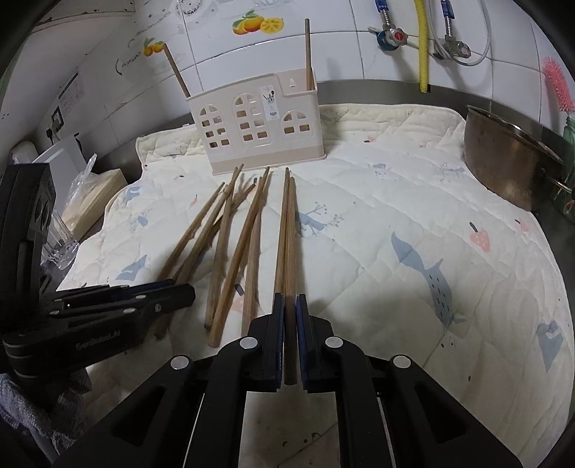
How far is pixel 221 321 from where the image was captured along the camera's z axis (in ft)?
0.47

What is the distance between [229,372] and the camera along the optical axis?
62mm

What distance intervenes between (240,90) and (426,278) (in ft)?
0.99

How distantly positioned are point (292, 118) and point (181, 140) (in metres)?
0.27

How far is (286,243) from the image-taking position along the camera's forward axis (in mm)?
185

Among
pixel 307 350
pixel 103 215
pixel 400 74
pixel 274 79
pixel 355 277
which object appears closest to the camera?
pixel 307 350

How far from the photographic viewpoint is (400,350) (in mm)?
107

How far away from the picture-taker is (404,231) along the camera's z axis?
0.573 feet

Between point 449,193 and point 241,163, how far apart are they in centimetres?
29.7

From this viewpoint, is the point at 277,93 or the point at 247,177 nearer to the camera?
the point at 277,93

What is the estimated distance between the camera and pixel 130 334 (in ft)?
0.26

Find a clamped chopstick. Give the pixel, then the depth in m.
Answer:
(288,234), 0.190 m

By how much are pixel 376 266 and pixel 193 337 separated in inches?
5.67

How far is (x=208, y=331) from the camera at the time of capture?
14.2 cm

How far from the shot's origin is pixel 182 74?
0.34 m

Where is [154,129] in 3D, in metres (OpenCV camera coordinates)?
(-0.314, -0.274, 0.403)

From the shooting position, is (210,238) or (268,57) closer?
(210,238)

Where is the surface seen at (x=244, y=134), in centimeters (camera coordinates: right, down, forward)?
(-6.2, -16.0, 29.1)
